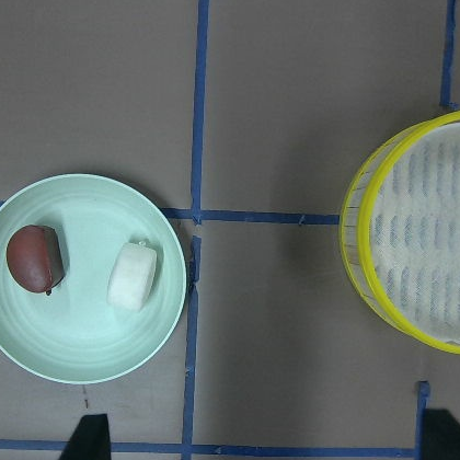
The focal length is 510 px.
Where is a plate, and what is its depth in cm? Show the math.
Pixel: (67, 335)
Opposite edges: (79, 174), (79, 382)
Span in pixels = 382 - 174 = 208 px
Actual span ~ 20.3 cm
Distance = focal length * actual span / span in pixels = 510 * 20.3 / 208 = 49.8 cm
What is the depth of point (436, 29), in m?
0.493
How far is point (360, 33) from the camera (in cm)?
49.3
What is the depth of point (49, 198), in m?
0.496
